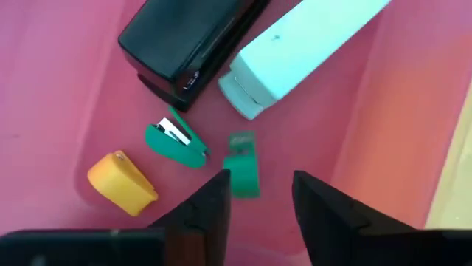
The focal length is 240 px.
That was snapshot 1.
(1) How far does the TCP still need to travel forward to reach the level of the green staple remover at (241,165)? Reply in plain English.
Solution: Projected onto the approach axis, the distance from the fingertips to the green staple remover at (241,165) comes to 14 millimetres.
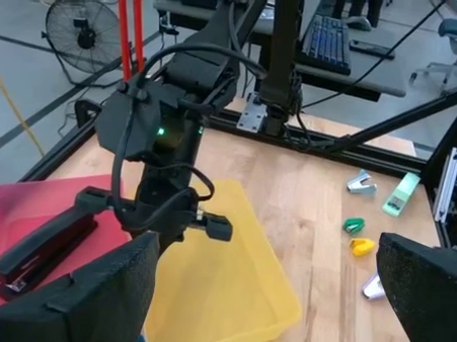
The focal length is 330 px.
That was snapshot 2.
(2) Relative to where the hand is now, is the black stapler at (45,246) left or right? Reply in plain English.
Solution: Relative to the end effector, the black stapler at (45,246) falls on the left.
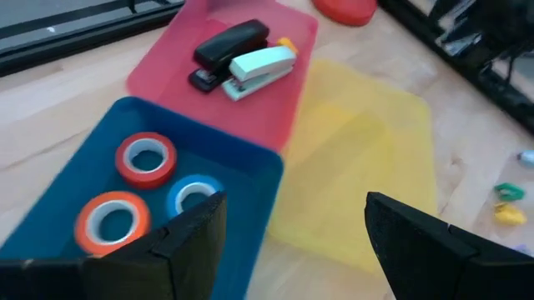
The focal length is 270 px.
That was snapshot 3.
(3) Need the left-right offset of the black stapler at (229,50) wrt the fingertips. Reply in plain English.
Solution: Seen from the wrist camera, the black stapler at (229,50) is offset from the fingertips by 64 millimetres to the left.
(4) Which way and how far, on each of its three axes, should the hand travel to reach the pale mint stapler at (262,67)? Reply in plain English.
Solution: For the jaws to reach the pale mint stapler at (262,67), they need to travel 20 millimetres to the left, 39 millimetres up and 291 millimetres forward.
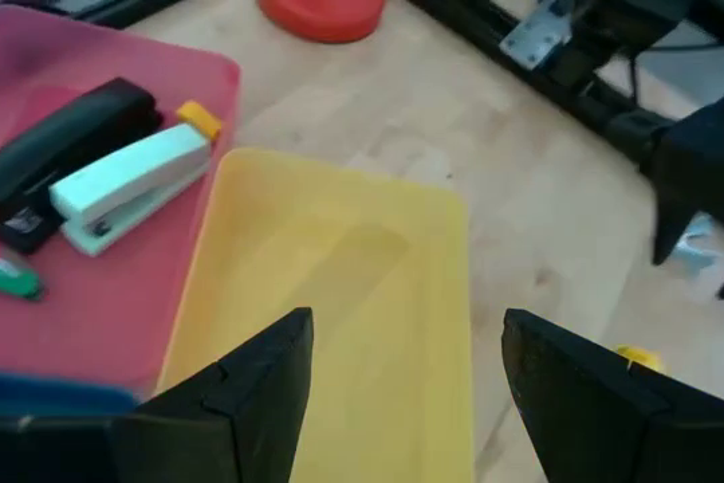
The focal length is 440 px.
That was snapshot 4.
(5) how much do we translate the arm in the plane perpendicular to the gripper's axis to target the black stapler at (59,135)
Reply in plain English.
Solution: Along its own axes, the gripper should go toward the black stapler at (59,135) by 222 millimetres to the left and 26 millimetres up.
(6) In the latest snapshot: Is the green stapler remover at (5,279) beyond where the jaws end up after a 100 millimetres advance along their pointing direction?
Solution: Yep
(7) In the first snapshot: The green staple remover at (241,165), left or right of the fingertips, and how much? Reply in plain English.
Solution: The lateral move that lines the hand up with the green staple remover at (241,165) is 8 millimetres to the left.
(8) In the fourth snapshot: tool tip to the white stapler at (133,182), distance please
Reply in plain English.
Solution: From the end effector fingertips to the white stapler at (133,182) it is 262 millimetres.
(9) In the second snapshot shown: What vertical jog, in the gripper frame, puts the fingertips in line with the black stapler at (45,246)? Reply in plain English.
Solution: In the gripper's frame, the black stapler at (45,246) sits relative to its pointing line, up or down, at 166 millimetres down.
